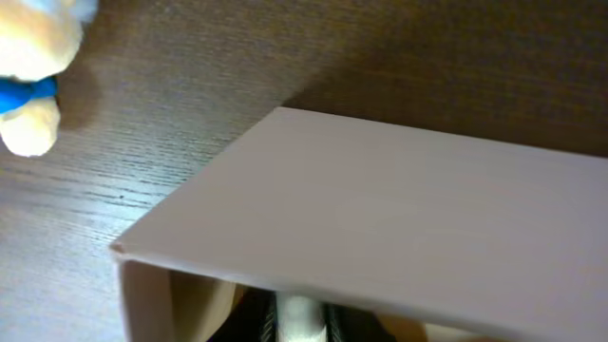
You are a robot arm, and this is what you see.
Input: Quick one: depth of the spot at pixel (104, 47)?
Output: 14.5 centimetres
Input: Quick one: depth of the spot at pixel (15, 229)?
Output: 20.3 centimetres
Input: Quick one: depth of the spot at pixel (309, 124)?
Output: 12.2 centimetres
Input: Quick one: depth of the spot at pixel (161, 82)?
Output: 14.6 centimetres
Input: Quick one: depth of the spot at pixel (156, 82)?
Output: 14.6 centimetres
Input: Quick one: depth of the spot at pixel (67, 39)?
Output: 12.5 centimetres
